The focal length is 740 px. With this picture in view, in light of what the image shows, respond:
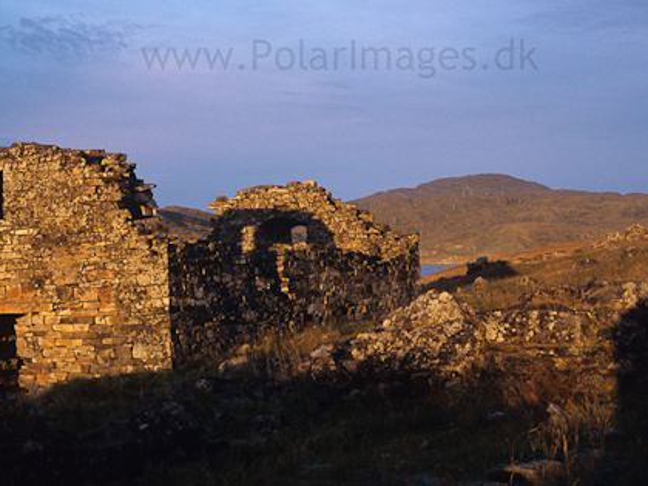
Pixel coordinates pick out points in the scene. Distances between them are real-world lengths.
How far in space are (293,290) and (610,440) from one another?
9.71 meters

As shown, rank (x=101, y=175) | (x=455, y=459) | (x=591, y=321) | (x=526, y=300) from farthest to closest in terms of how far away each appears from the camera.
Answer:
(x=101, y=175) → (x=526, y=300) → (x=591, y=321) → (x=455, y=459)

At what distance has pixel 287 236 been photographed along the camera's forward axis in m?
21.6

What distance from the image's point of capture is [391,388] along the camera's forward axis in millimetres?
9018

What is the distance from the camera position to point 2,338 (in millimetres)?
14093

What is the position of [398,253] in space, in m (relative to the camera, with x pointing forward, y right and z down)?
(20.09, 2.00, 0.29)

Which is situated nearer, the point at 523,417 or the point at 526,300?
the point at 523,417

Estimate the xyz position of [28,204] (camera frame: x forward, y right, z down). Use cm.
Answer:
(1333, -544, -71)

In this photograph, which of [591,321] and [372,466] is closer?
[372,466]

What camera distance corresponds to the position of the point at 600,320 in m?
8.89

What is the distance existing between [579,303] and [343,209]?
11.1m

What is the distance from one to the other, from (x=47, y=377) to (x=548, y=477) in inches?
386

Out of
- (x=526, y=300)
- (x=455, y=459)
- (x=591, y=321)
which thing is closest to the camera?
(x=455, y=459)

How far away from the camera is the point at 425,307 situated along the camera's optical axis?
9.99 metres

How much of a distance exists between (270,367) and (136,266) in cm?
323

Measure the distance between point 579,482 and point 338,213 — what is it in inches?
602

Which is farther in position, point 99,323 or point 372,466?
point 99,323

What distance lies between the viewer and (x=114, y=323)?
12.5m

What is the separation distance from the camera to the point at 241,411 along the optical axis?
31.0ft

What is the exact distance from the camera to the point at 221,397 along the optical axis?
10.1 metres

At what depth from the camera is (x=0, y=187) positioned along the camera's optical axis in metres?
13.9

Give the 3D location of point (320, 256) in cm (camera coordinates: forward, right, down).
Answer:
(1620, -10, 31)

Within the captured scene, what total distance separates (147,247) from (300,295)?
14.1ft
